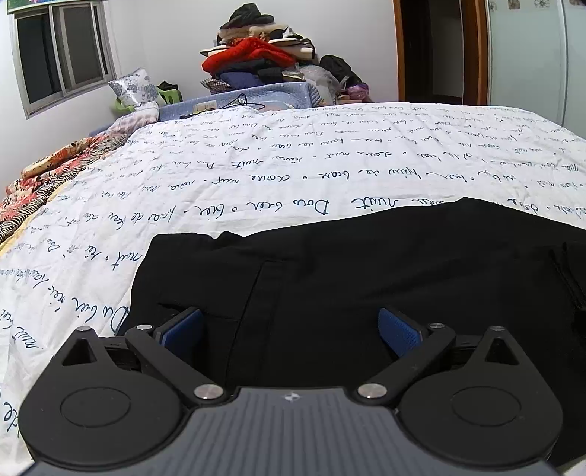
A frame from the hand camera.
i need the depth for the spot at (x=283, y=194)
(Unit: centimeters) 28.5 centimeters.
Measure the straight-line distance from the spot at (x=445, y=45) to the spot at (x=382, y=180). (Unit: centimeters) 407.6 centimeters.
Work out how far the spot at (x=445, y=45) is from the camera's viewpoint. (Unit: centimeters) 271.4 centimeters.
Find the depth of the spot at (x=114, y=227). (Unit: centimeters) 28.7 centimeters.
If I'm looking through this camera, how far away is the spot at (x=290, y=86), in centimeters? 116.4 centimeters.
Which is nearest the camera out of the spot at (x=387, y=114) and the spot at (x=382, y=180)? The spot at (x=382, y=180).
How far is it from the spot at (x=290, y=86) over to the spot at (x=387, y=114), in centimeters? 79.8 centimeters.
What's the range from the camera to the spot at (x=413, y=257), in centimeters? 18.2 centimeters.
